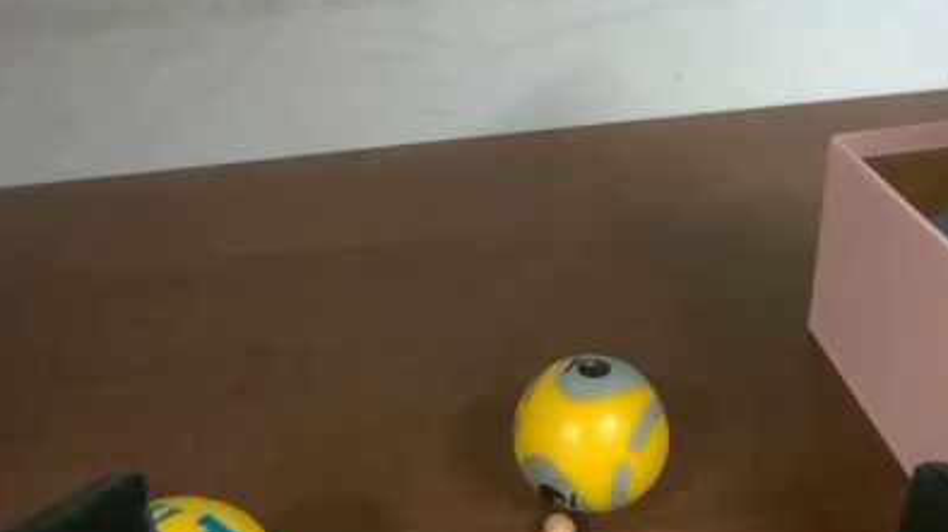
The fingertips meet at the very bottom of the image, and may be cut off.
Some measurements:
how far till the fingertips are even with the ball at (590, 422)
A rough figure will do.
Close to 14cm.
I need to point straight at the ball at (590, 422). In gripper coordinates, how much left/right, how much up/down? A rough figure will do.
Move the gripper 2cm to the right and 11cm down.
